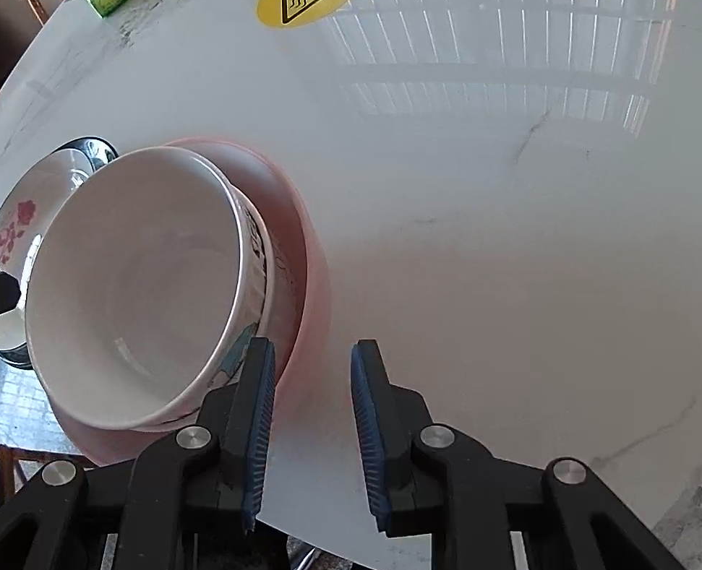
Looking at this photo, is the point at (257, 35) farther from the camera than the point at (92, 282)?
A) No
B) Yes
B) Yes
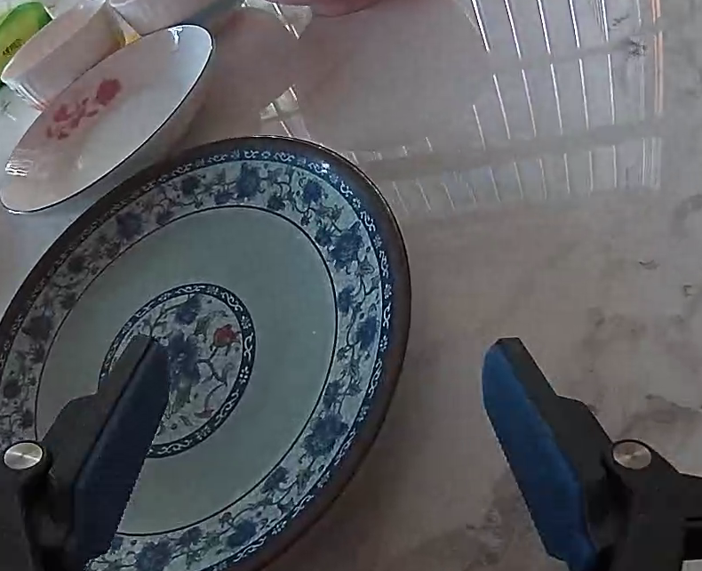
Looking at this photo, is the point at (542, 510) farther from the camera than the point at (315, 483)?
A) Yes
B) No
B) No
